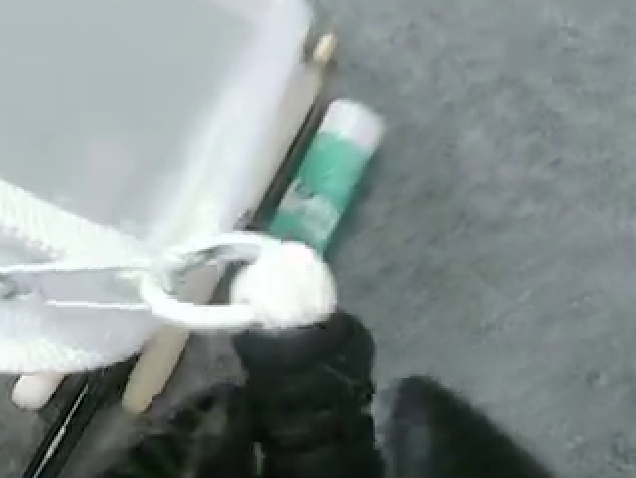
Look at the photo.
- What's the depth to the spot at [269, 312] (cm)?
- 13.7 cm
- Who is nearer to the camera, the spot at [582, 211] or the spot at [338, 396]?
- the spot at [338, 396]
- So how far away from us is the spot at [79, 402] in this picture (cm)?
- 28.1 cm
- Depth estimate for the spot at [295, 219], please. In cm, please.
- 28.8 cm
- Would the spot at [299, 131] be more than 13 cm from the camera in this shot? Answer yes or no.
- yes
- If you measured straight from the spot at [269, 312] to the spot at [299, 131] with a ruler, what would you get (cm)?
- 17.2 cm
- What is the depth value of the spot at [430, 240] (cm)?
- 30.5 cm
